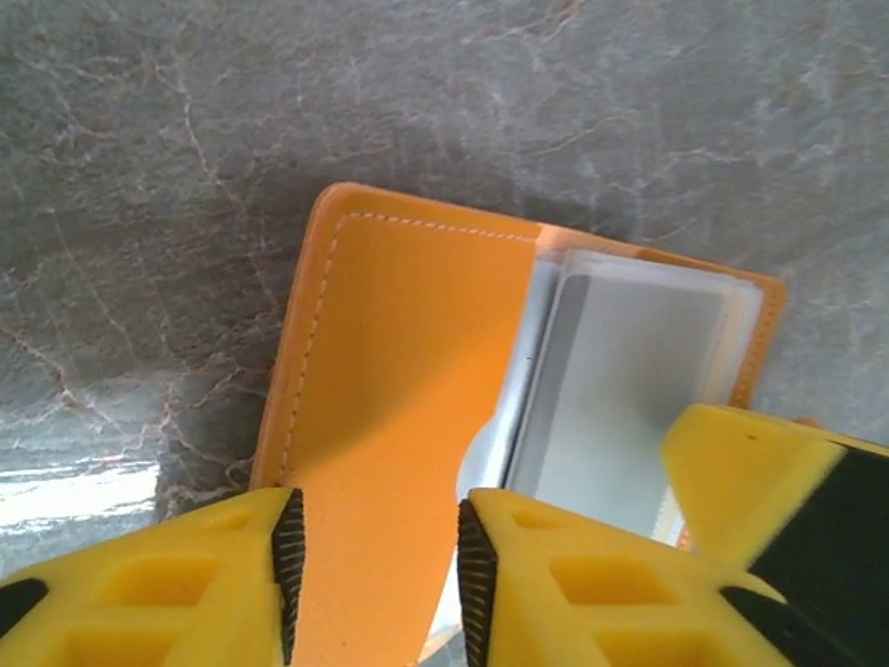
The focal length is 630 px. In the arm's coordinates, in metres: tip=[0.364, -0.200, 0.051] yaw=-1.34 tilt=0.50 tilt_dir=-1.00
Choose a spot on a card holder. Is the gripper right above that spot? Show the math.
Card holder: at (381, 348)
Where the gripper would land: (326, 450)
Gap right in the image ≈ 0.011 m
Gap up in the image ≈ 0.017 m
Image right, in the arm's axes = (cos(yaw), sin(yaw)) = (cos(-1.34), sin(-1.34)) = (0.229, -0.973)
Image up, in the arm's axes = (-sin(yaw), cos(yaw)) = (0.973, 0.229)
Move = gap right × image right + gap up × image up = 0.011 × (0.229, -0.973) + 0.017 × (0.973, 0.229) = (0.019, -0.007) m
Goal = tip + move = (0.364, -0.200) + (0.019, -0.007) = (0.383, -0.207) m
Length of the move = √(0.019² + (-0.007)²) = 0.02025 m
Lined up (within 0.02 m)? 0.02025 ≥ 0.02, so no
